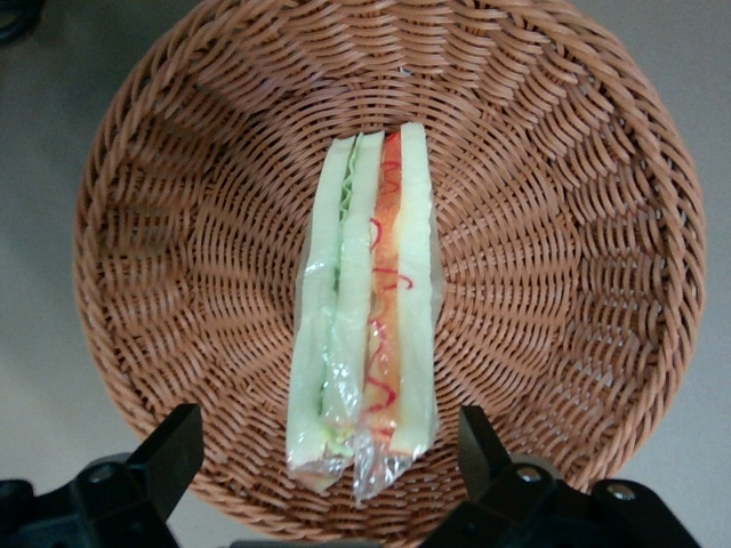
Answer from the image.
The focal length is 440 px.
> From where this photo was taken, how far away is point (241, 226)? (in inches)
9.6
> what depth is point (110, 379) at
(in inches)
9.1
> closer one? point (258, 77) / point (643, 155)
point (643, 155)
> I need to know: is point (62, 267) over 24 in from the camera? Write 1 for yes and 0 for no.
0
> what depth is point (600, 391) at
(in inches)
8.8
> I want to know how far point (165, 171) is from the camera. (in inches)
8.8
> Work out how far point (643, 155) is from point (165, 171). (in inches)
8.8
